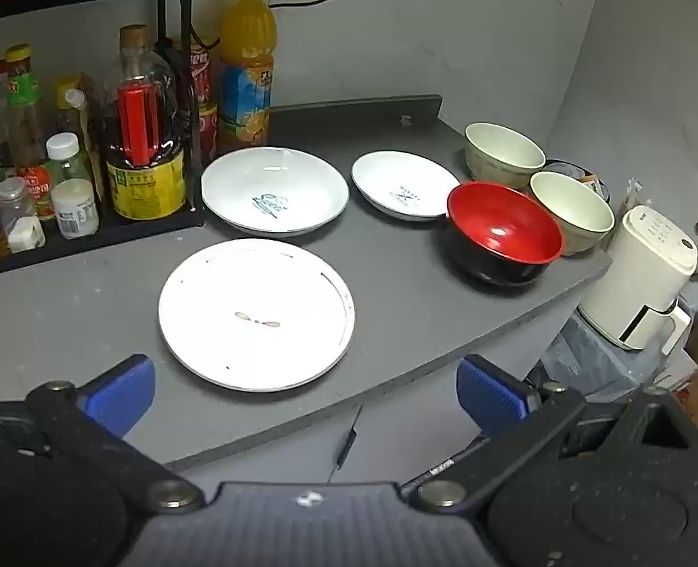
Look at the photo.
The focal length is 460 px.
* **grey counter pixel:** (64, 306)
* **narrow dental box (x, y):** not in the image
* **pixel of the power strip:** not found
* **red-and-black bowl pixel:** (504, 231)
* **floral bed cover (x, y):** can't see any floral bed cover
* **pixel of the black rack:** (38, 3)
* **deep white plate in view:** yes
